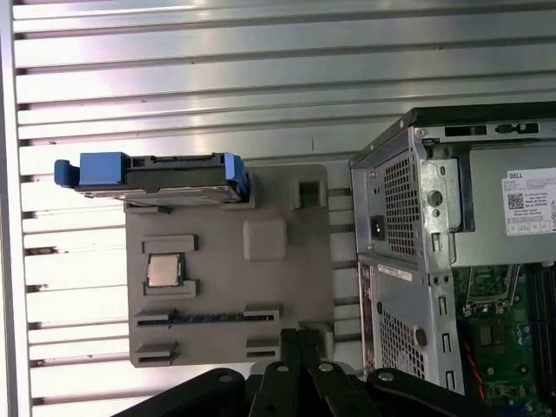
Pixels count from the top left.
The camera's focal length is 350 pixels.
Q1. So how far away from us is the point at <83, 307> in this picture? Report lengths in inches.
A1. 14.6 inches

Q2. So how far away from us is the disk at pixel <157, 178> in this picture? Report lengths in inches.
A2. 8.7 inches

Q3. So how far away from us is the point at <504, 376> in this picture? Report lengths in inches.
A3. 14.3 inches

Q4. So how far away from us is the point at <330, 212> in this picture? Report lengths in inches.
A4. 15.0 inches

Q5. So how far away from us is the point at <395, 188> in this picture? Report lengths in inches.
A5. 11.3 inches

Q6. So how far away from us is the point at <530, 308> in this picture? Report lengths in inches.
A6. 14.3 inches

